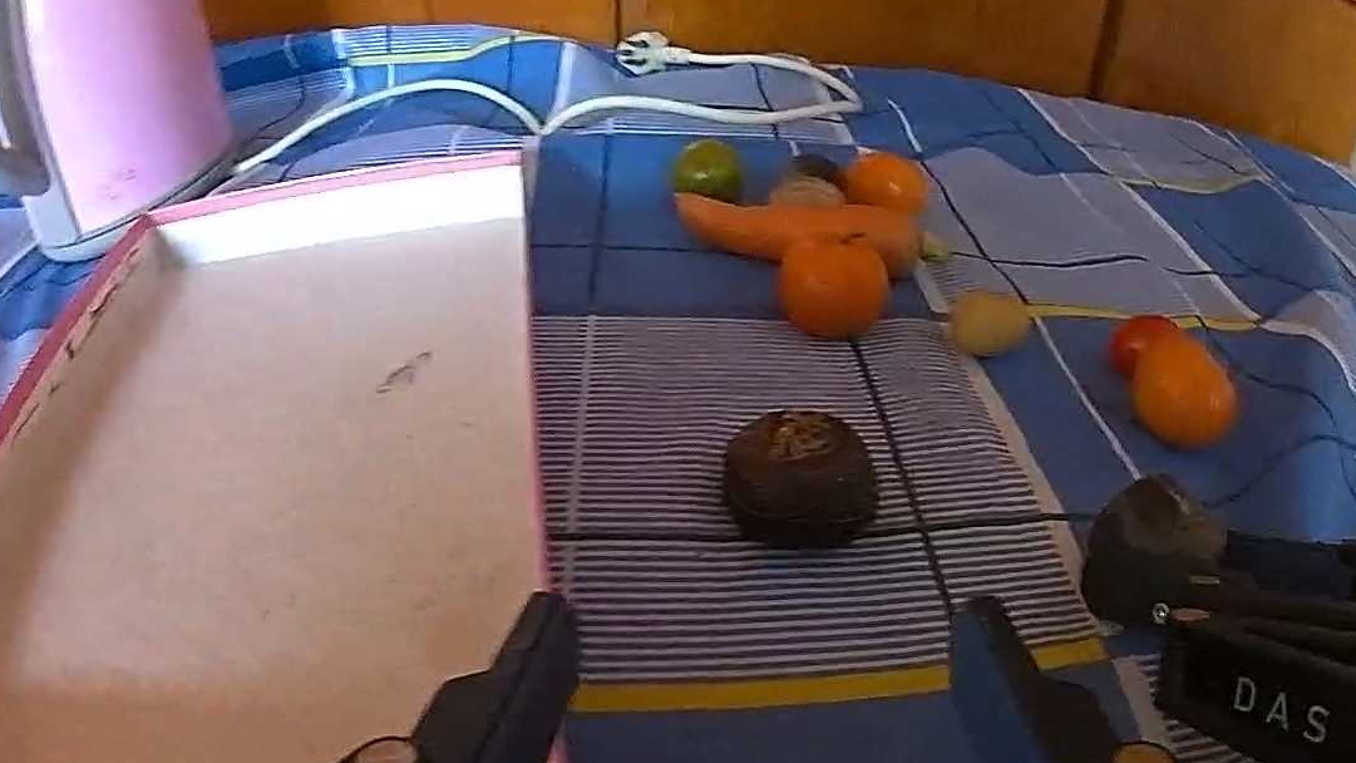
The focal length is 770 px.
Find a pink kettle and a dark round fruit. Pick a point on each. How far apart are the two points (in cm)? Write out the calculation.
Pink kettle: at (143, 121), depth ≈ 28.3 cm
Dark round fruit: at (799, 467), depth ≈ 19.1 cm
Offset in the image plane ≈ 36.6 cm
Depth offset = 28.3 − 19.1 = 9.2 cm
Total distance = √(offset in the image plane² + depth offset²) = √(36.6² + 9.2²) = 37.7 cm
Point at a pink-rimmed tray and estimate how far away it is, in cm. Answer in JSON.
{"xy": [241, 512], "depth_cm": 18.1}
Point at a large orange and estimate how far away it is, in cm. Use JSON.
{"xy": [1182, 393], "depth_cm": 23.0}
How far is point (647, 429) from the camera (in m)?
0.228
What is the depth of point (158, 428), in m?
0.201
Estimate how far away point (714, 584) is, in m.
0.186
